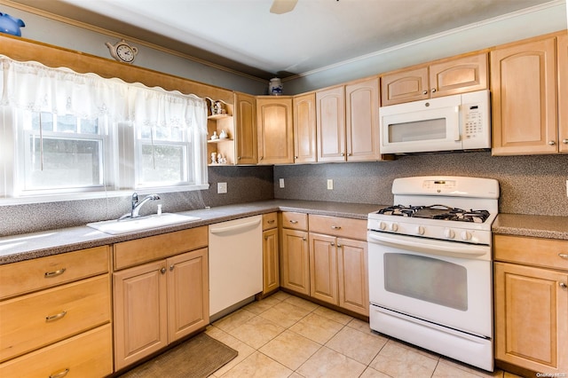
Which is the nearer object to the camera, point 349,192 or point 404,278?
point 404,278

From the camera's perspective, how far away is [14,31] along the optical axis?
1711mm

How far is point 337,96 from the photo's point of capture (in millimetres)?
2744

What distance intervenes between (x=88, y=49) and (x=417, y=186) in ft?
9.47

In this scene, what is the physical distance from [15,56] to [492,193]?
3.30m

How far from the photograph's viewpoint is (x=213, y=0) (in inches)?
76.6

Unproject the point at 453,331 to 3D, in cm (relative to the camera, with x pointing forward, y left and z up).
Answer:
(185, -110, -92)

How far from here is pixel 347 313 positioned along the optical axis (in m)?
2.51

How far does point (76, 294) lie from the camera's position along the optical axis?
158 centimetres

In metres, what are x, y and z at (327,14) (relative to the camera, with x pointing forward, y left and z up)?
(2.15, -0.33, 1.32)

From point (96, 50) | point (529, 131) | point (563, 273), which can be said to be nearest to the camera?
point (563, 273)

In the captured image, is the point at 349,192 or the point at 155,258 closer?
the point at 155,258

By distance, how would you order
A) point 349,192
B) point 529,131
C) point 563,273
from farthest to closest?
1. point 349,192
2. point 529,131
3. point 563,273

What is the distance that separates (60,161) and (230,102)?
1.50 metres

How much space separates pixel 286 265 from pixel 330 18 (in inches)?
88.0

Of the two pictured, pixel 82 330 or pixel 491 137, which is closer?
pixel 82 330

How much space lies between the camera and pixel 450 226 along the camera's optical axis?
1.82m

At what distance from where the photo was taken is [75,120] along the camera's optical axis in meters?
2.15

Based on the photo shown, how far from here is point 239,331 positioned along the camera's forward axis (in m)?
2.29

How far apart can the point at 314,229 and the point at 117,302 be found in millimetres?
1607

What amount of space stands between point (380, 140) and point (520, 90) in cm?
96

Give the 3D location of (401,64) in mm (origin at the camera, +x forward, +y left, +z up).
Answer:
(2727, -1125, 1193)

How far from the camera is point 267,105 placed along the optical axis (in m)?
3.09
